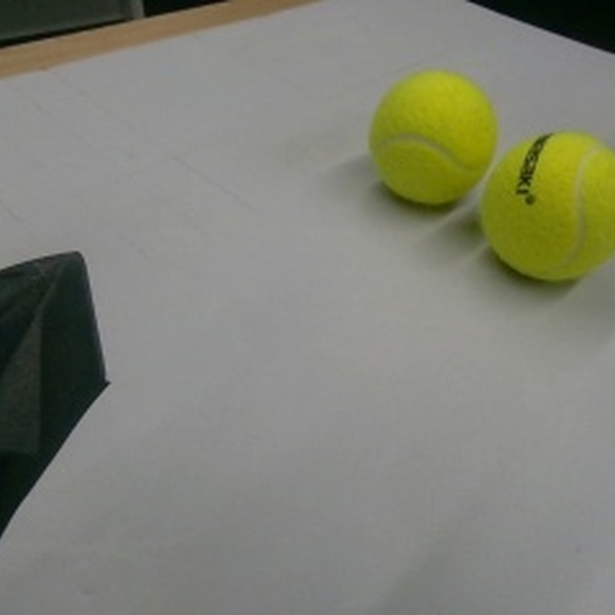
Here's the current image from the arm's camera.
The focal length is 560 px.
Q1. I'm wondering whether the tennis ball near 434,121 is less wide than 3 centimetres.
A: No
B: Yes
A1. A

